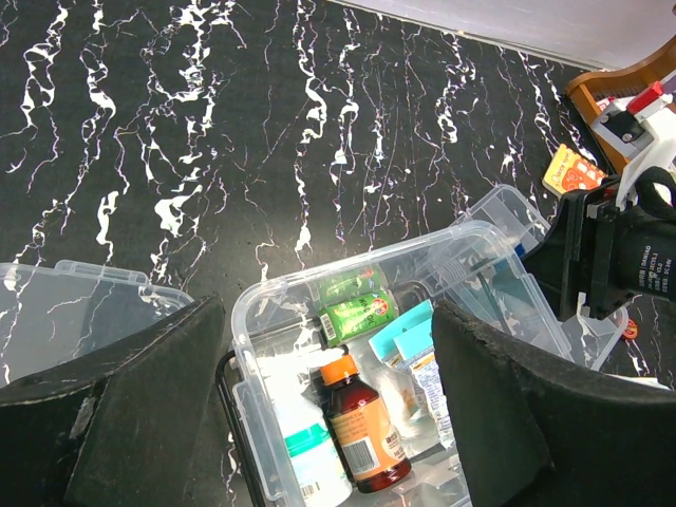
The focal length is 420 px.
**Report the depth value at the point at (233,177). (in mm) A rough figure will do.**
408

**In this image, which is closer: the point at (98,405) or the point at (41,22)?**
point at (98,405)

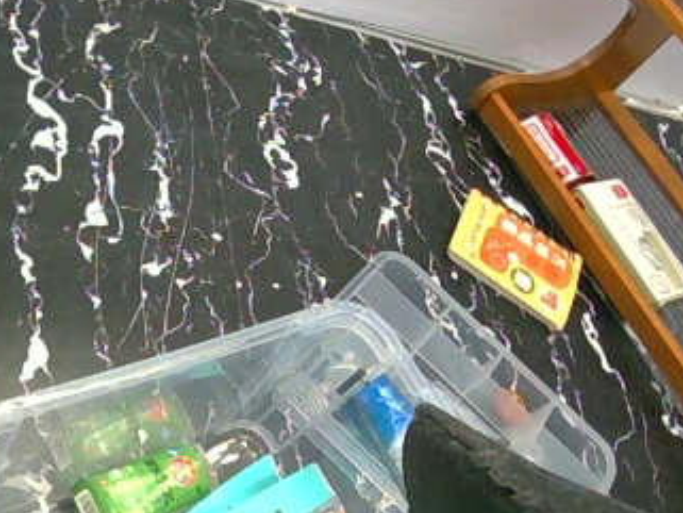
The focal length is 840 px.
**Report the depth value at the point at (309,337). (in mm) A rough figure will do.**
372

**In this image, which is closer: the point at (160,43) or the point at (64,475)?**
point at (64,475)

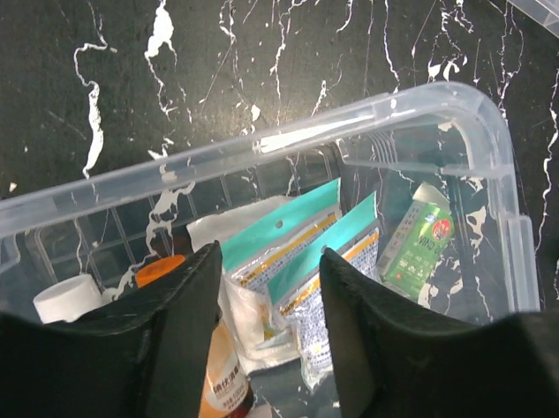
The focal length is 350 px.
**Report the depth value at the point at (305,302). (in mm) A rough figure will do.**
176

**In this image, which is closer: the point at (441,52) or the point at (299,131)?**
point at (299,131)

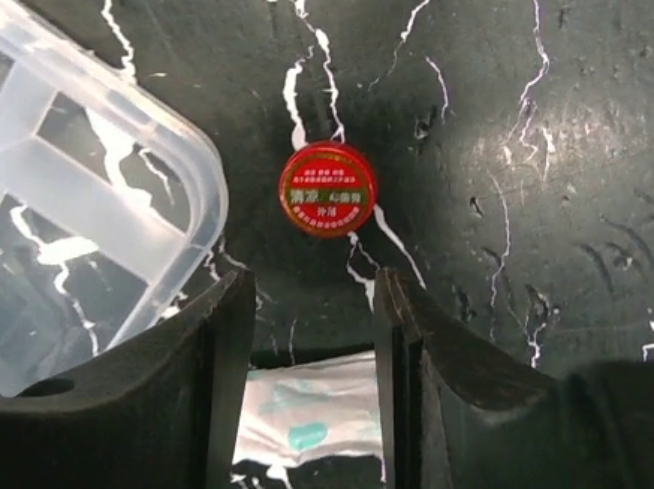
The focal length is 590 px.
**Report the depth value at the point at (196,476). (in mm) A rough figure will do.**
89

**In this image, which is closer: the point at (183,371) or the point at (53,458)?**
point at (53,458)

